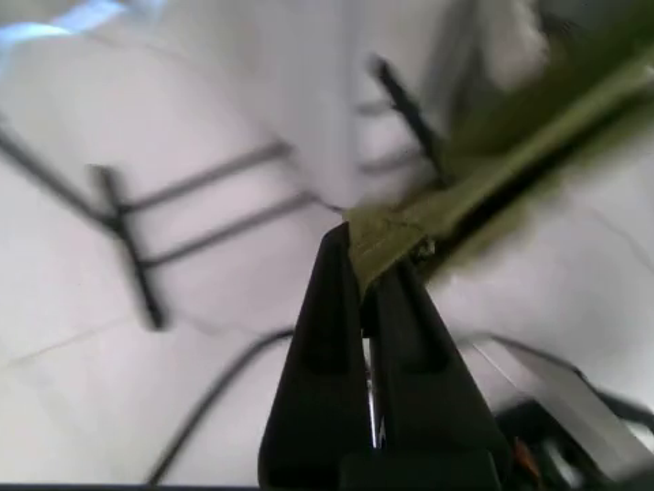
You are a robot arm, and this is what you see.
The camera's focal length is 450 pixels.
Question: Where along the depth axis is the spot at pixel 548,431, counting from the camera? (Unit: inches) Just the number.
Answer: 26.7

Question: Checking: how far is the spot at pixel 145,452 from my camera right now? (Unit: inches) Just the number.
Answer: 32.4

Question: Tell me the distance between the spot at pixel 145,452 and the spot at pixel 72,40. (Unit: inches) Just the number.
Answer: 40.5

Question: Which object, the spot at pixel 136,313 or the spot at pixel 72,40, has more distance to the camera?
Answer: spot at pixel 72,40

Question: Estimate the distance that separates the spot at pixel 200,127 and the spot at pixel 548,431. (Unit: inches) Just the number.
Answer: 36.8

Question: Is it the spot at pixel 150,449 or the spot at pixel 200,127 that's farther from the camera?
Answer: spot at pixel 200,127

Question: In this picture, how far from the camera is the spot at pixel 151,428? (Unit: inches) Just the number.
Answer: 33.0

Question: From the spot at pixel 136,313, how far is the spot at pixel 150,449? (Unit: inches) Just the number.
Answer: 10.5

